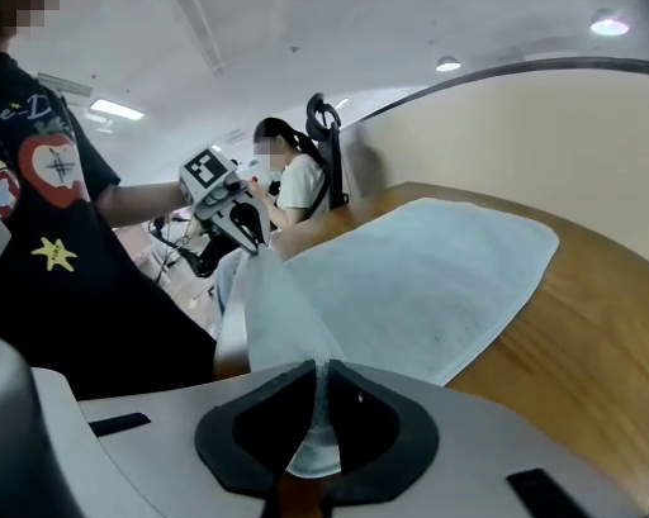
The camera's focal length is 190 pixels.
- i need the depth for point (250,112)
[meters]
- About 3.345 m from the camera.
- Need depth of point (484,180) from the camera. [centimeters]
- About 35.1 cm from the camera.
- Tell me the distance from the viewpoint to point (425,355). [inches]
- 5.5 in or so.
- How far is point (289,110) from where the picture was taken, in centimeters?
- 358.3 cm.
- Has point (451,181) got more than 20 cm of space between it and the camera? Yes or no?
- Yes
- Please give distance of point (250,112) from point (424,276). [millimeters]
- roughly 4728 mm
